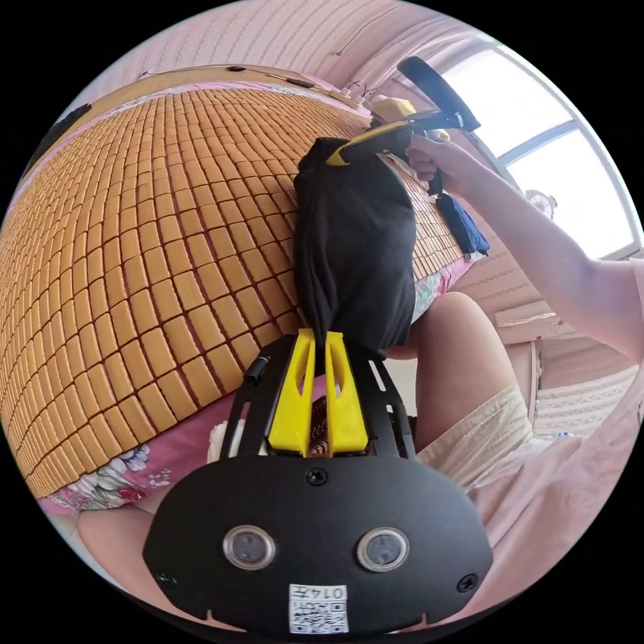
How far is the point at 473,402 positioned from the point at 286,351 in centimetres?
23.1

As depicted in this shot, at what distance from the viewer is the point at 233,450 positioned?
56mm

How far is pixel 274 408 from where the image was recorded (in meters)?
0.071

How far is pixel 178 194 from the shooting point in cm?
13.5

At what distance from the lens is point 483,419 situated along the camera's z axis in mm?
153

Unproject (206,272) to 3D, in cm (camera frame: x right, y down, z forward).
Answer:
(-10.1, -4.9, 14.1)

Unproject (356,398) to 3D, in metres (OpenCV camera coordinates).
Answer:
(0.014, 0.030, 0.077)

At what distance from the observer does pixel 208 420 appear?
4.52 inches

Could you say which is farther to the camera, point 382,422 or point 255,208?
point 255,208

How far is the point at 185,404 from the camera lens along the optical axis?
0.362 feet

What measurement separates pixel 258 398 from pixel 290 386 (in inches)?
0.59

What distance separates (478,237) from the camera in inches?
17.66

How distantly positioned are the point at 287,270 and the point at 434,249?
31.9 centimetres

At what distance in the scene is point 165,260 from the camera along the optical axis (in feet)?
0.402

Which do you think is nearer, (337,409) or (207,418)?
(337,409)

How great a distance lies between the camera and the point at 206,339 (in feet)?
0.428

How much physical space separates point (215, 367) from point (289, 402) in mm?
88

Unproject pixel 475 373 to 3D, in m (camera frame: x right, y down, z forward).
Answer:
(0.199, 0.058, 0.197)

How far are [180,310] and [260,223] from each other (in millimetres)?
121

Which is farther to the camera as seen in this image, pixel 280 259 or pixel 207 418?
pixel 280 259

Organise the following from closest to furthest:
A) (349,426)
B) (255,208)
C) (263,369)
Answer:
(349,426)
(263,369)
(255,208)

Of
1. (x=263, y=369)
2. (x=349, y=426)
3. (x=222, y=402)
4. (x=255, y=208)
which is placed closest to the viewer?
(x=349, y=426)

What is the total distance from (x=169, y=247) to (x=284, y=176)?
0.181m
